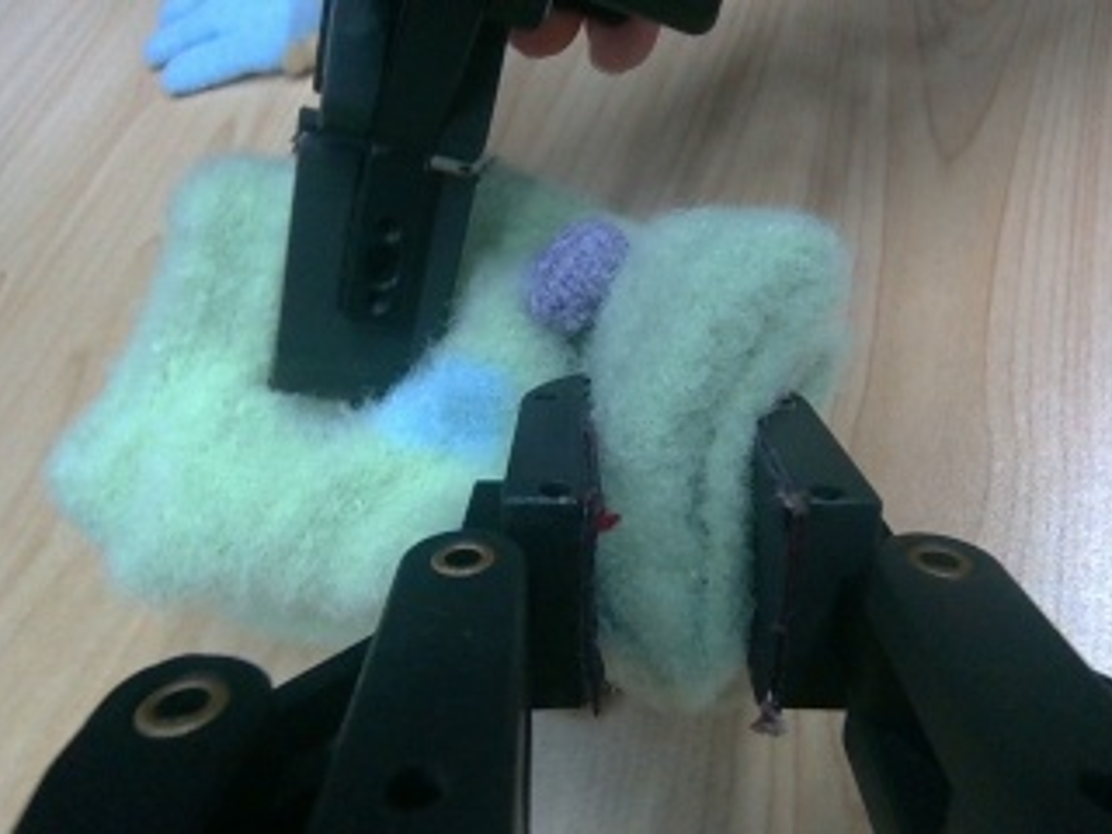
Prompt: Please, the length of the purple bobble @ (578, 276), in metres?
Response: It's 0.017 m long.

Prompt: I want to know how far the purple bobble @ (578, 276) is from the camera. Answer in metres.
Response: Roughly 0.098 m from the viewpoint.

